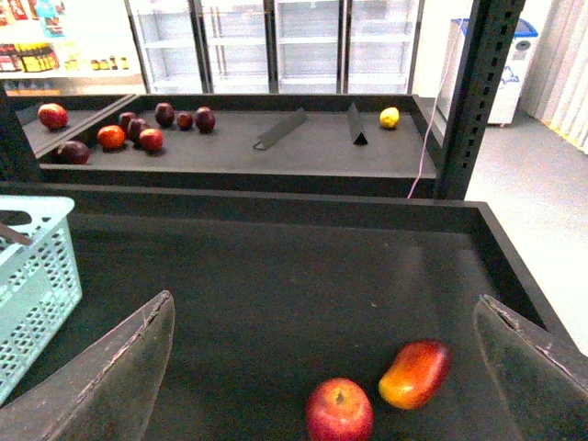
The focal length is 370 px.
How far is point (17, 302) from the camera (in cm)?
47.4
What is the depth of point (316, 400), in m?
0.431
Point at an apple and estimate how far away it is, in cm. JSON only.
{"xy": [340, 412], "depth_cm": 40.8}
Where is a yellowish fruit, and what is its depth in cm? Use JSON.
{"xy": [390, 115], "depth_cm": 128.9}
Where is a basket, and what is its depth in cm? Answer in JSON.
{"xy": [39, 279], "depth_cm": 50.7}
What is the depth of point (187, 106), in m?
1.537
